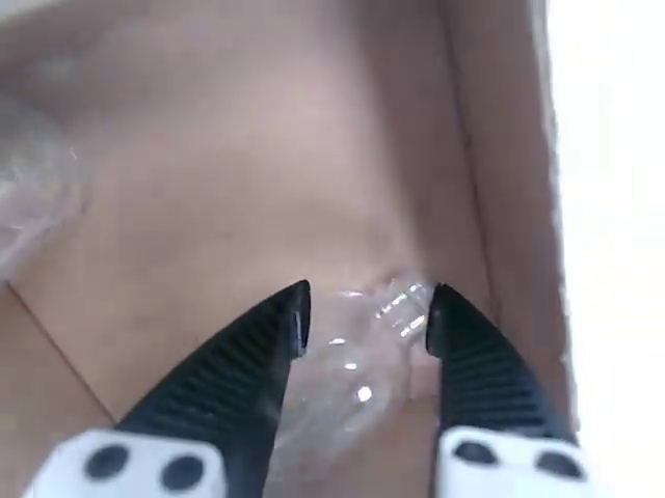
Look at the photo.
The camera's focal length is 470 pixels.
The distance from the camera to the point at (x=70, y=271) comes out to 155 mm.
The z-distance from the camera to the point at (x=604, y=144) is 131 mm.
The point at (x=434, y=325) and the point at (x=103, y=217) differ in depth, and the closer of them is the point at (x=434, y=325).
